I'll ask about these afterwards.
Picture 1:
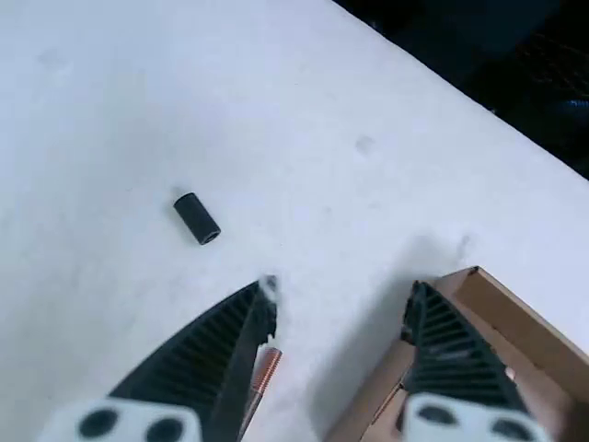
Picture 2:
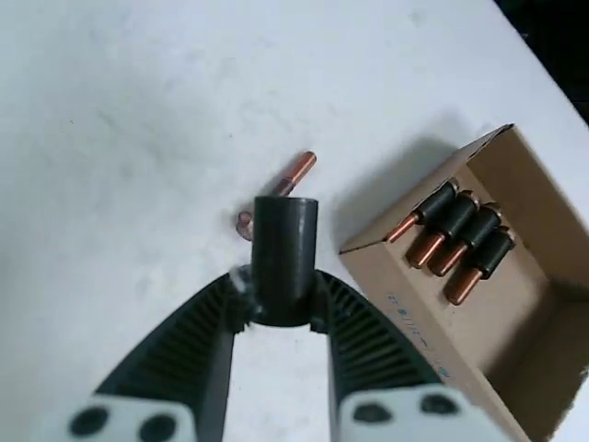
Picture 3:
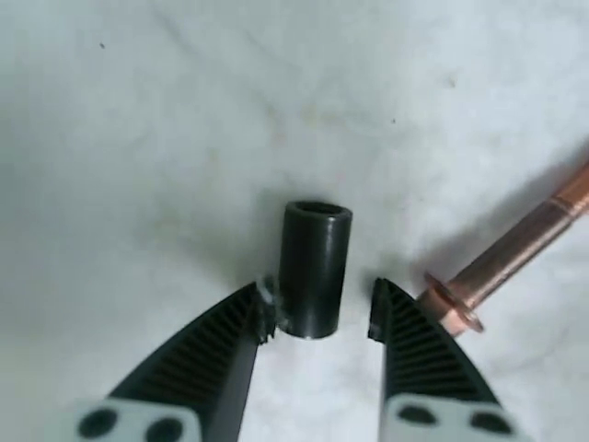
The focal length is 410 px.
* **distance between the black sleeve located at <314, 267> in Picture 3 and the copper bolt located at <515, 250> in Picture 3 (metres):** 0.053
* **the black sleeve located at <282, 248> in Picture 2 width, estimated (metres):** 0.019
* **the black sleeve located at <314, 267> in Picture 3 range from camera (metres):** 0.110
